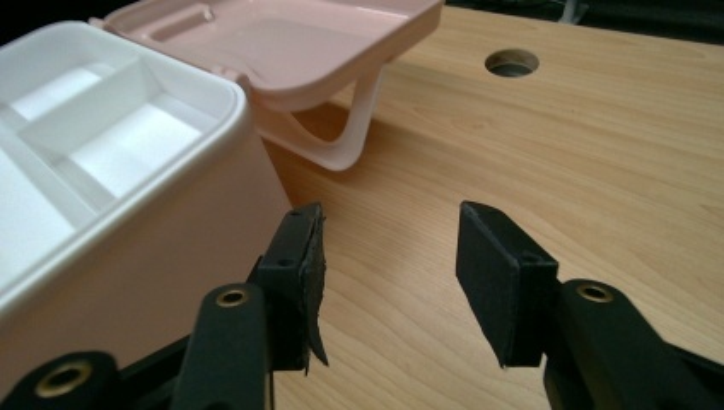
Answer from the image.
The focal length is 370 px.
Query: How much distance lies between the surface at (279, 163) and the surface at (256, 229), point to point?
(a) 198 millimeters
(b) 141 millimeters
Result: b
Query: Range to the surface at (422, 392)?
(a) 22 millimeters
(b) 198 millimeters
(c) 45 millimeters
(d) 94 millimeters
Result: b
Query: The surface at (275, 132) and the surface at (279, 163): which of them is farther from the lens?
(a) the surface at (279, 163)
(b) the surface at (275, 132)
Result: a
Query: Where along the depth axis is the surface at (560, 79), counting from the camera?
(a) 333 millimeters
(b) 185 millimeters
(c) 601 millimeters
Result: a
Query: Judging from the image, how far is the surface at (359, 289) from the surface at (422, 392)?
(a) 71 millimeters
(b) 103 millimeters
Result: a
Query: How far away does the surface at (152, 41) sit from the point where this was shot?
(a) 495 millimeters
(b) 266 millimeters
Result: b
Query: Please tell me the depth of the surface at (256, 229) as seen from the camera.
(a) 195 millimeters
(b) 417 millimeters
(c) 1901 millimeters
(d) 890 millimeters
Result: a
Query: How much distance separates the camera from the surface at (359, 289)?
(a) 240 millimeters
(b) 444 millimeters
(c) 821 millimeters
Result: a
